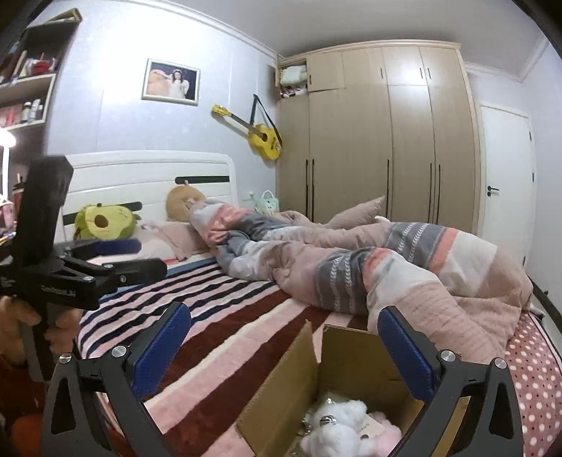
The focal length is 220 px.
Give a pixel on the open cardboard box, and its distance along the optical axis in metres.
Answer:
(282, 404), 0.172 metres

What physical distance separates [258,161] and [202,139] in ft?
2.484

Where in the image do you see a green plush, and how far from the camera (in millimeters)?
(101,221), 839 millimeters

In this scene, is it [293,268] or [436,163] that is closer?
[293,268]

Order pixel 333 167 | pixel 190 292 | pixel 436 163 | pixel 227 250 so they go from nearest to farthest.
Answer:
pixel 190 292
pixel 227 250
pixel 436 163
pixel 333 167

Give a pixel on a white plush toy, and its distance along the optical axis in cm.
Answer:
(336, 429), 13.6 cm

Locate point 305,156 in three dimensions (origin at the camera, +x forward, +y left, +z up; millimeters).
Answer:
(2334, -262, 783)

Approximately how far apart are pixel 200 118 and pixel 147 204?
2.902 feet

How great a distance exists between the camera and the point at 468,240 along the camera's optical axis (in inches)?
18.60

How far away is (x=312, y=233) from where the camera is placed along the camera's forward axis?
0.857 m

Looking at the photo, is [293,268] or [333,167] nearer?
[293,268]

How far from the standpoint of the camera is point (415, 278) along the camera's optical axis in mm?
364

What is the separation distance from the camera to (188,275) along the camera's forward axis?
0.844 metres

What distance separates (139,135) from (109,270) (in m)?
1.555

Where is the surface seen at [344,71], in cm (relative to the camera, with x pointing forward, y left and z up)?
(187.5, -66.2, 168.2)

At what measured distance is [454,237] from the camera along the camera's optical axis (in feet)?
1.636

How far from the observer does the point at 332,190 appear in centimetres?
222.7

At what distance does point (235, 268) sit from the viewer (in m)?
0.850

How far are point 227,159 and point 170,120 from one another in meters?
0.618

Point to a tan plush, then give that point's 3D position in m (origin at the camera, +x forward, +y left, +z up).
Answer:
(182, 201), at (1.386, 0.655, 0.184)

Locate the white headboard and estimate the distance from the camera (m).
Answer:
(148, 172), 1.228 m

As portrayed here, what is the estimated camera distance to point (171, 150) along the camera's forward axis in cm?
137.3
